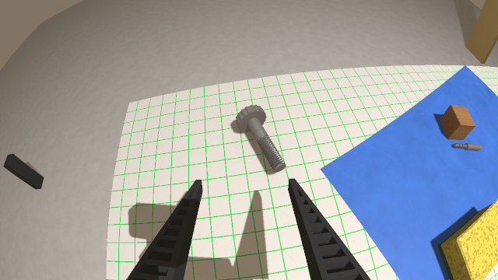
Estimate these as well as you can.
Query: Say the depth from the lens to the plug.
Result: About 9.7 in.
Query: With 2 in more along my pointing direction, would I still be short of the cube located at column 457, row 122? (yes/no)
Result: Yes.
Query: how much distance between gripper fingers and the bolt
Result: About 3.5 in.
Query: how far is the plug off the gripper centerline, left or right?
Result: Right 13.6 in.
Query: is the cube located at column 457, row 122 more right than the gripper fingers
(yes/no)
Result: Yes.
